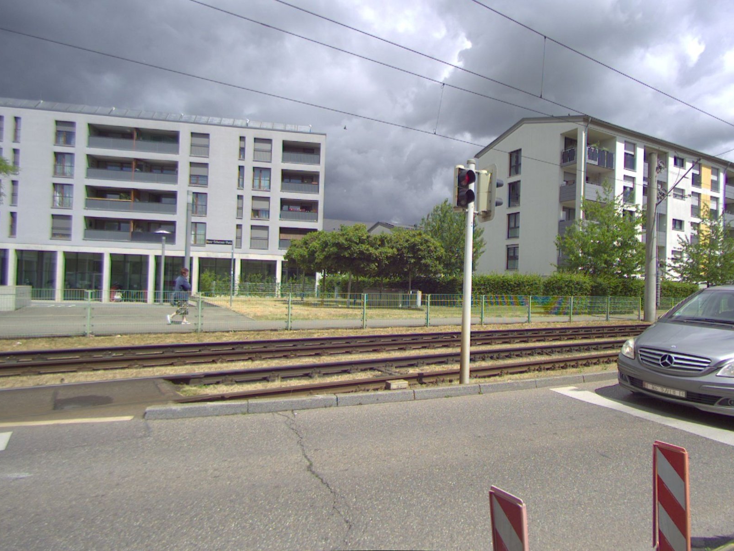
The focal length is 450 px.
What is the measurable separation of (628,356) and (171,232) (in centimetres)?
4474

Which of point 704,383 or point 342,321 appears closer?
point 704,383

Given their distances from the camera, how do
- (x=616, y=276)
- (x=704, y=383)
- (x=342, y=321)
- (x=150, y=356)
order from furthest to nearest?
(x=616, y=276) > (x=342, y=321) > (x=150, y=356) > (x=704, y=383)

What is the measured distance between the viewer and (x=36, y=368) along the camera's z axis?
7620 millimetres

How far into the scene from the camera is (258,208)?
45.6 m

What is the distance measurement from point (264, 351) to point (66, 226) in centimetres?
4290

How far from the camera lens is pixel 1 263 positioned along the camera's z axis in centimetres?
4463

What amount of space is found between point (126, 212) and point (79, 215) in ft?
13.3

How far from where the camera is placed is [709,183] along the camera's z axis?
140 ft

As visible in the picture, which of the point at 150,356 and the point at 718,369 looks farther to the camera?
the point at 150,356

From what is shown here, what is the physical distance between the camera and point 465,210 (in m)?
6.52

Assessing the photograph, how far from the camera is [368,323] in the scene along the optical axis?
49.4 ft

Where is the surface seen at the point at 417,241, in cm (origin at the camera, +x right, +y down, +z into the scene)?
(264, -170, 2352)

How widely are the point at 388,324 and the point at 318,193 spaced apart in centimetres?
3262

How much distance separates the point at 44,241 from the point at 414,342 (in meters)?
44.2

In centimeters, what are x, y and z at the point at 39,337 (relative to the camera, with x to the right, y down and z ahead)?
(-758, 139, 1085)

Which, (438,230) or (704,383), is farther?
(438,230)

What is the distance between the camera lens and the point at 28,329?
37.7 ft

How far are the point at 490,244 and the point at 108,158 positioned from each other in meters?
38.1

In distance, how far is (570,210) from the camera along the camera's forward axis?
1548 inches

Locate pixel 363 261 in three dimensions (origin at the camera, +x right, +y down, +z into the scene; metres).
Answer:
(-0.16, -0.67, 22.17)

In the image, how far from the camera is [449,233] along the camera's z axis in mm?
29347

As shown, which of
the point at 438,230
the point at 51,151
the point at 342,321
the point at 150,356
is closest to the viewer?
the point at 150,356
